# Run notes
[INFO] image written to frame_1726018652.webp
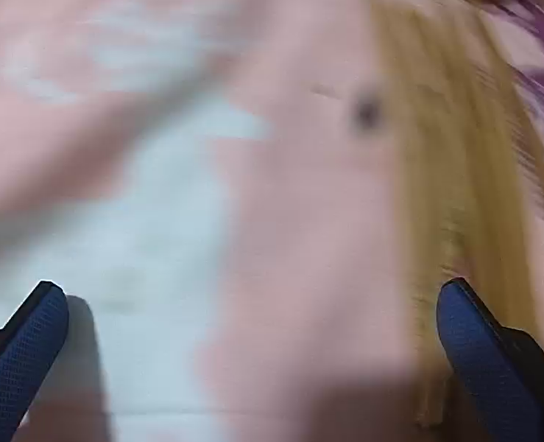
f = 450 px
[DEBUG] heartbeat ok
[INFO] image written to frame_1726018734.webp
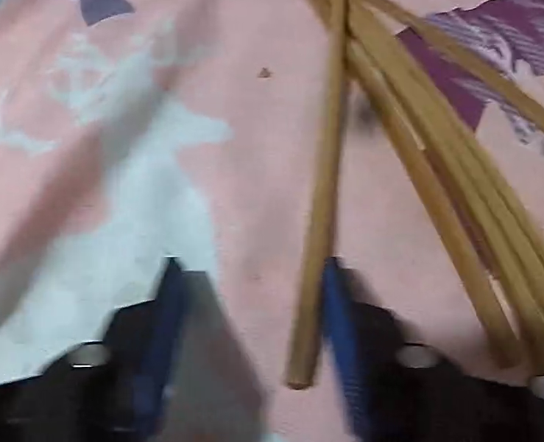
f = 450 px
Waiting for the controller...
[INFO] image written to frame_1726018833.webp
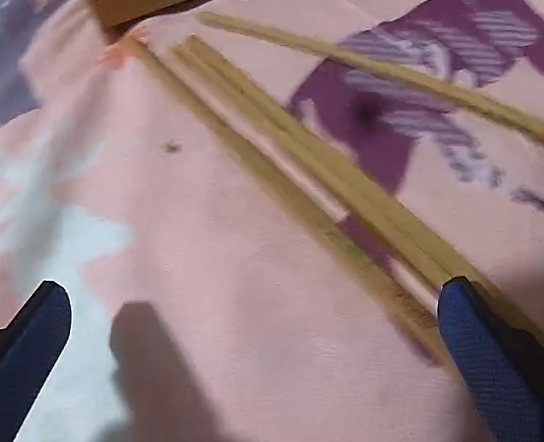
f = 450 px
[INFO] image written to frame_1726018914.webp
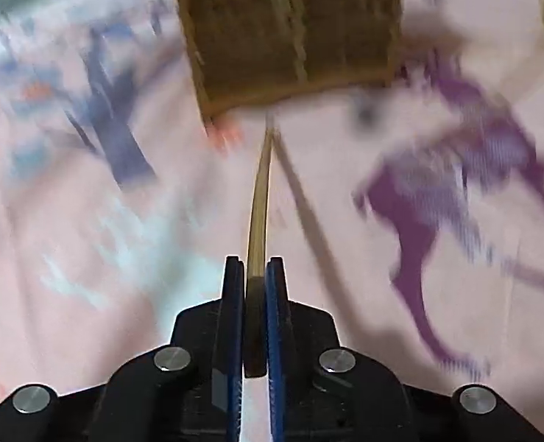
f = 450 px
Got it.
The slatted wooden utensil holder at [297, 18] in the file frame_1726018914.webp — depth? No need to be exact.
About 25 cm from the camera.
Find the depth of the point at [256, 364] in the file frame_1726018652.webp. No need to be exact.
Looks like 12 cm.
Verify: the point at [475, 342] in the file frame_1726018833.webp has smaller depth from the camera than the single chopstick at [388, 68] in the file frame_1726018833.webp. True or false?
true
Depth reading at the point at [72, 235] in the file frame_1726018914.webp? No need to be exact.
24 cm from the camera.
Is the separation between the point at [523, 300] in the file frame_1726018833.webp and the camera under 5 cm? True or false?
false
